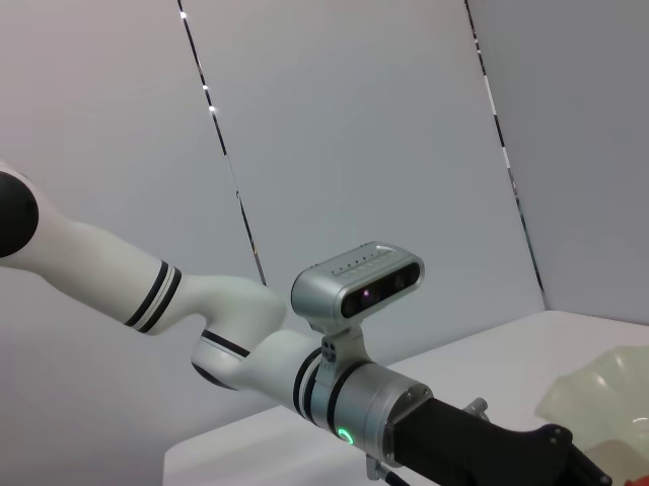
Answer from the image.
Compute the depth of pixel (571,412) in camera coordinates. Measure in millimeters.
491mm
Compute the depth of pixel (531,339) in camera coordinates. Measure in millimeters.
836mm
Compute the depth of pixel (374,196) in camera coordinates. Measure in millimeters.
910mm
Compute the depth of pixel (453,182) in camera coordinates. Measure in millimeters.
932mm
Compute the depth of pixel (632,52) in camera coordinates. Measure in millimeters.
670mm
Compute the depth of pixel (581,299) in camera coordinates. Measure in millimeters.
874mm
